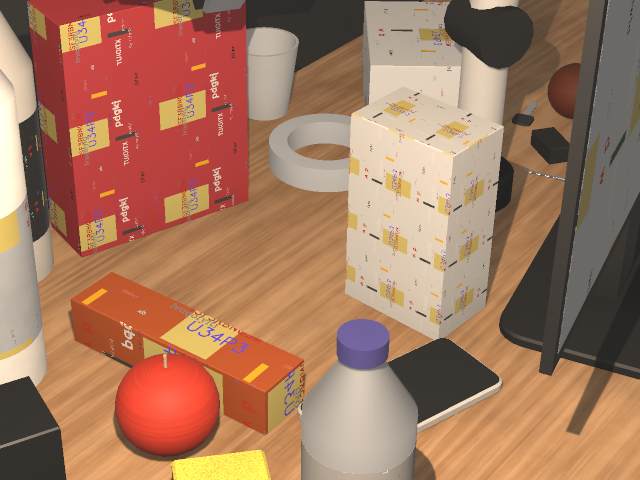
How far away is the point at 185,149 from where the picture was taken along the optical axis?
45.70 inches

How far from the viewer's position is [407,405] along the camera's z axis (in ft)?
2.558

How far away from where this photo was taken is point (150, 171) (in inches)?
45.26

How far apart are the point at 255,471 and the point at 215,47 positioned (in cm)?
40.3

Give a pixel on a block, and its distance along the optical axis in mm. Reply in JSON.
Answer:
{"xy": [550, 145], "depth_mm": 1296}

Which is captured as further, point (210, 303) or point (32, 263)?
point (210, 303)

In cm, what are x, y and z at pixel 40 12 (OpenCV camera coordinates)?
(-22.0, -17.9, 105.6)

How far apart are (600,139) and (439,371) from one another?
0.296m

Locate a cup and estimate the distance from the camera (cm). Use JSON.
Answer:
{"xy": [269, 71], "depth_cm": 132.6}

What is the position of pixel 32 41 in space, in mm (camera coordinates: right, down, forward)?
(-233, -161, 1089)

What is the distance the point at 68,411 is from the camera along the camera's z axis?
98.2 centimetres

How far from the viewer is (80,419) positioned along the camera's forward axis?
97.5 cm

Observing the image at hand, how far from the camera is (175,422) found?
90.4 cm

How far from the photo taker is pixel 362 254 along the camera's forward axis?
1077 millimetres

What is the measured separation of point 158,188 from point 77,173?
84 millimetres

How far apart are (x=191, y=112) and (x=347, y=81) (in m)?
0.333

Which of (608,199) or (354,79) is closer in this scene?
(608,199)

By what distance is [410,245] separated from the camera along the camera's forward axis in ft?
3.395

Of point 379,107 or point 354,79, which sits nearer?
point 379,107
